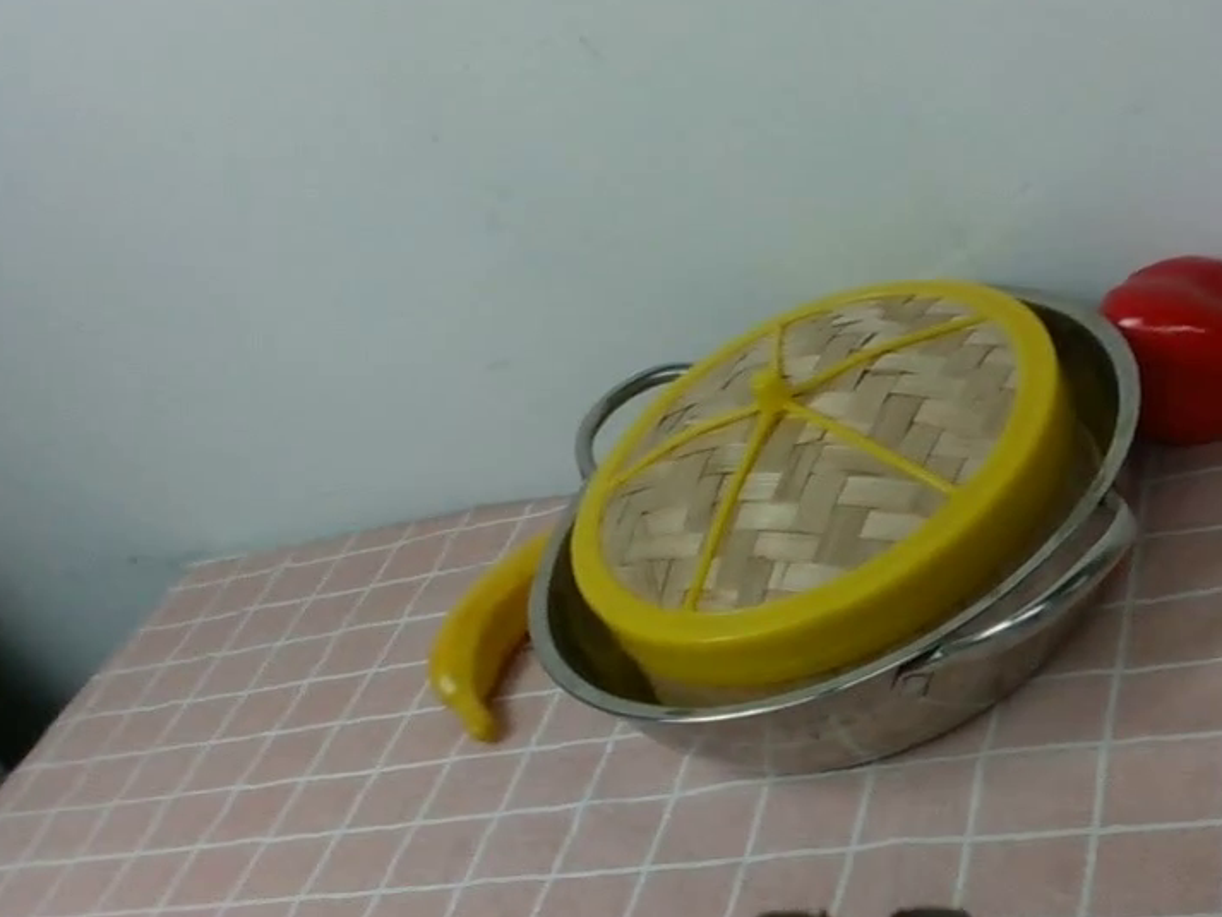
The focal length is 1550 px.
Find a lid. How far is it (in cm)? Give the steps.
Location: (820, 460)
Opposite edges: (590, 602), (1048, 336)
Apparent span = √((1048 - 590)² + (602 - 336)²) = 530 px
Actual span ≈ 21.4 cm
Depth = focal length × actual span / apparent span = 1550 × 21.4 / 530 = 62.6 cm
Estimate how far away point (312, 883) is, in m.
0.744
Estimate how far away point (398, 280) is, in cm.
83.2
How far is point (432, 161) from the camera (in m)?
0.768
